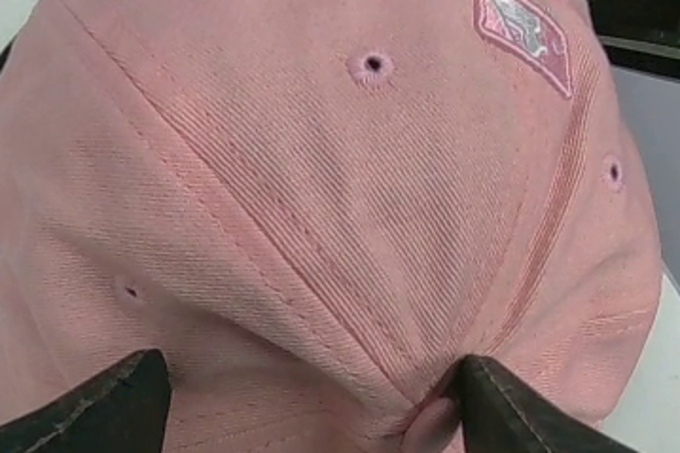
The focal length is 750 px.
Quick one: fingertip distance to the pink cap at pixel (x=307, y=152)?
Answer: Measured from the fingertips, the pink cap is 4.4 cm away.
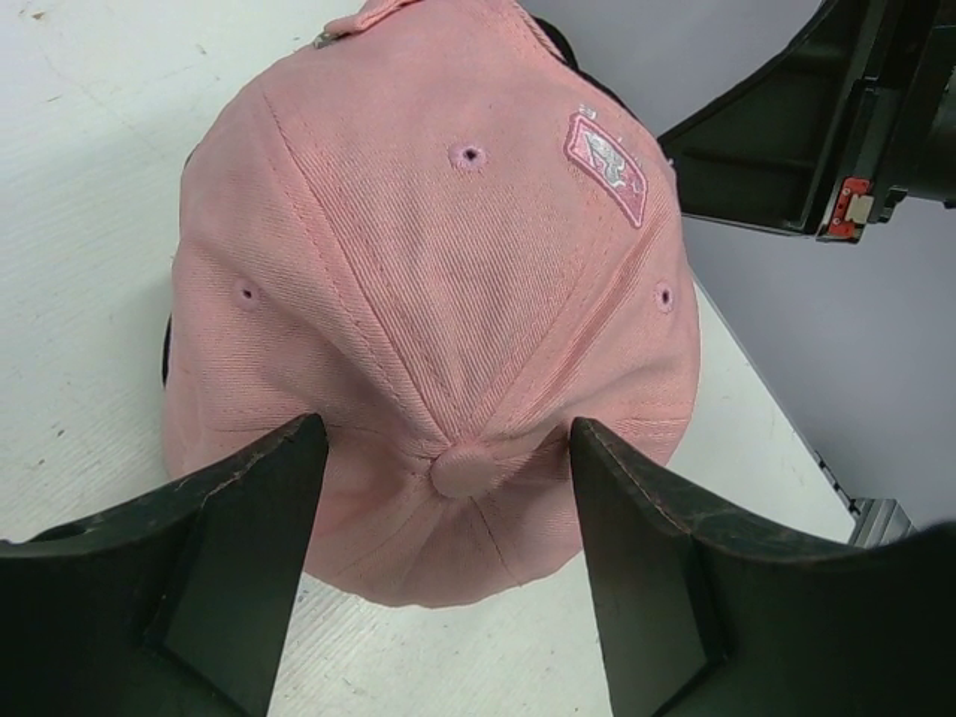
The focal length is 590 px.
Quick one: fingertip distance to the pink cap?
Answer: Measured from the fingertips, the pink cap is 4.5 cm away.
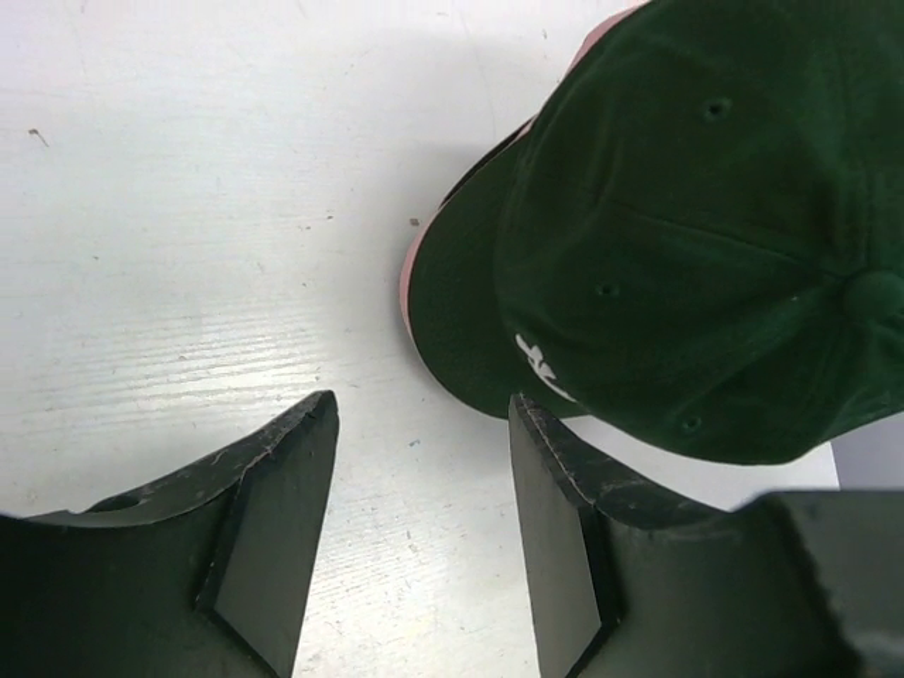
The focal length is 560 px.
Quick one: fingertip distance to the green cap?
Answer: Measured from the fingertips, the green cap is 9.0 cm away.
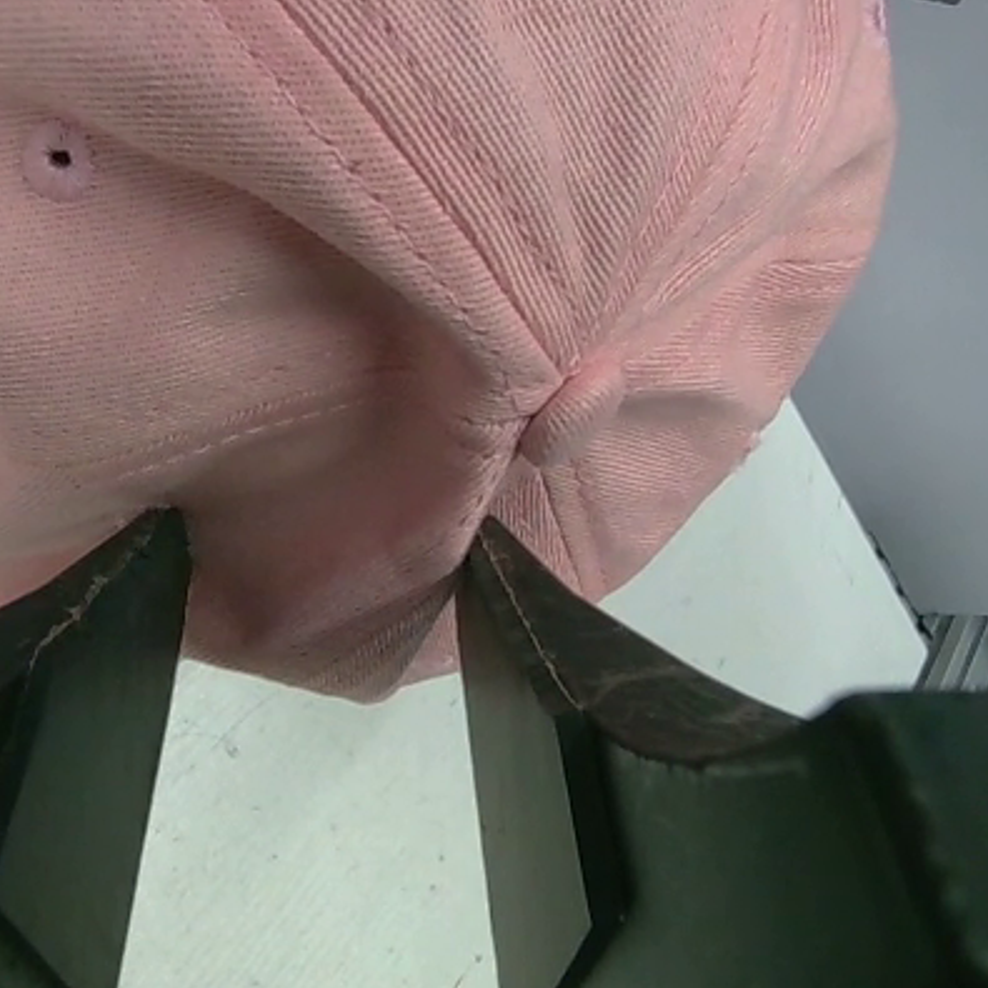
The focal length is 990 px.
Quick one: fingertip distance to the pink cap?
Answer: Measured from the fingertips, the pink cap is 6.6 cm away.
